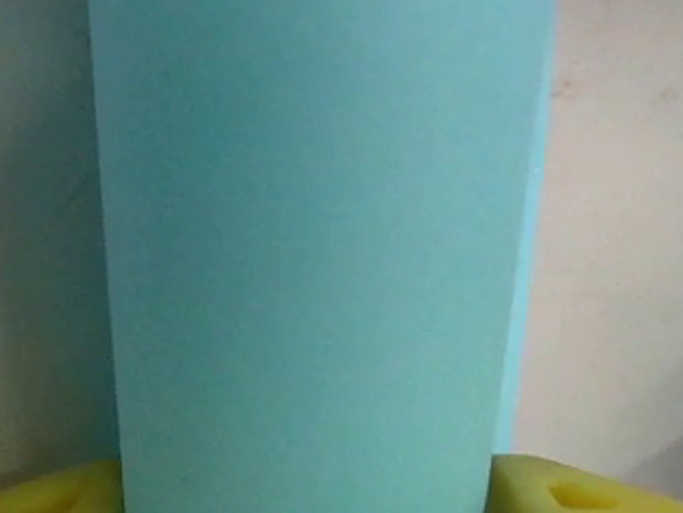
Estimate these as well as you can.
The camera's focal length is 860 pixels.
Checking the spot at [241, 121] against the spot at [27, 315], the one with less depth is the spot at [241, 121].
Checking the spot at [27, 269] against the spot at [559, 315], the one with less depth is the spot at [27, 269].
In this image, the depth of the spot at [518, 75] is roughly 7 centimeters.
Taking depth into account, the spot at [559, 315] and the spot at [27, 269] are 10 centimeters apart.
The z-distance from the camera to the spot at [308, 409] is 7 centimeters.
